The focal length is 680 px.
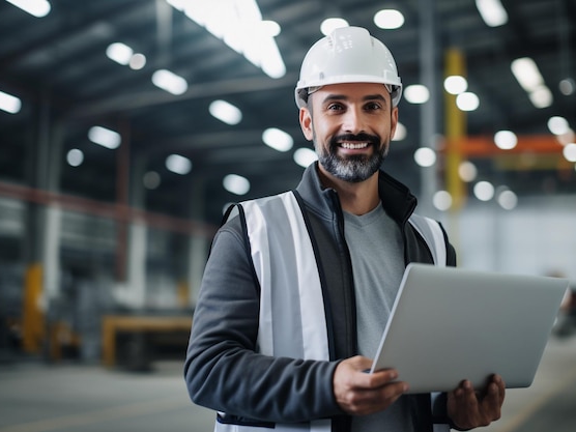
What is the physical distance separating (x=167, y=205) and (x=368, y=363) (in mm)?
20144

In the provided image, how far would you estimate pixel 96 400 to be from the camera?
7864 mm

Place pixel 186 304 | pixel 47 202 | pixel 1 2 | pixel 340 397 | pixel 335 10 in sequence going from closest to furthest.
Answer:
pixel 340 397, pixel 1 2, pixel 335 10, pixel 47 202, pixel 186 304

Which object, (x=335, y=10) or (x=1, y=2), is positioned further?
(x=335, y=10)

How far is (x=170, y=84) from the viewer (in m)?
9.89

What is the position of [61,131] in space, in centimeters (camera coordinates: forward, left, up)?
(1283, 427, 160)

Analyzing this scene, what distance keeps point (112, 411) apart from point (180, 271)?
16.2 m

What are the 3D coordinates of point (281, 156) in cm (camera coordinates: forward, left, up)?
(1680, 17, 147)

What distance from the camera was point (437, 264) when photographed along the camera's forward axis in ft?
5.73

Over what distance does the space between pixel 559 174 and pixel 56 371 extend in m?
20.3

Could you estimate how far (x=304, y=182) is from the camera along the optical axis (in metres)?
1.67

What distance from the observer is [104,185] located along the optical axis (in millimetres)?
16298

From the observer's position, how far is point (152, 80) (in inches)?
375

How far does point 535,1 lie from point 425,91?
2687 mm

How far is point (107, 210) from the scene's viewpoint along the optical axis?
54.3 ft

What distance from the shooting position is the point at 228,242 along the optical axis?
1.50 metres

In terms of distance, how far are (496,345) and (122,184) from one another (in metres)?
16.5

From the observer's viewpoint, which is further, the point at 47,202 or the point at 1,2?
the point at 47,202

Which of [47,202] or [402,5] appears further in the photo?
[47,202]

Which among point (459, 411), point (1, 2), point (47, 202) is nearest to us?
point (459, 411)

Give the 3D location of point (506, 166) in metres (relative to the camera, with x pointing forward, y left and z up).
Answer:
(18.14, -5.87, 1.34)

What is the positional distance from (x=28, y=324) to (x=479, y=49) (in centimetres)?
1016

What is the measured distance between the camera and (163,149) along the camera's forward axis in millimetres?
16690
